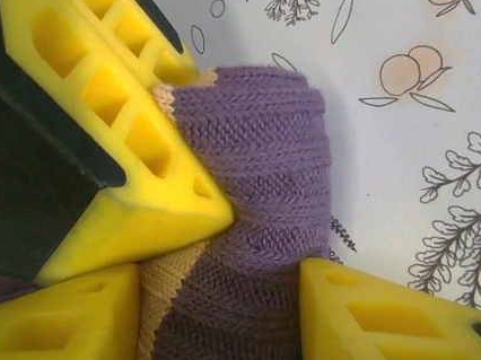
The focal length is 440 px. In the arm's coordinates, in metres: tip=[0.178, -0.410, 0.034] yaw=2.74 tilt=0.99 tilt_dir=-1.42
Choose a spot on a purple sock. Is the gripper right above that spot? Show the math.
Purple sock: at (262, 144)
Going straight down, the gripper lands at: (216, 282)
Error right in the image ≈ 0.019 m
Error up in the image ≈ 0.025 m
Image right, in the arm's axes = (cos(yaw), sin(yaw)) = (cos(2.74), sin(2.74)) = (-0.920, 0.391)
Image up, in the arm's axes = (-sin(yaw), cos(yaw)) = (-0.391, -0.920)
Move = error right · image right + error up · image up = 0.019 · (-0.920, 0.391) + 0.025 · (-0.391, -0.920) = (-0.027, -0.016) m
Goal = tip + move = (0.178, -0.410) + (-0.027, -0.016) = (0.151, -0.426) m
Distance to move = √((-0.027)² + (-0.016)²) = 0.031 m
Lined up (within 0.02 m)? 0.031 ≥ 0.02, so no
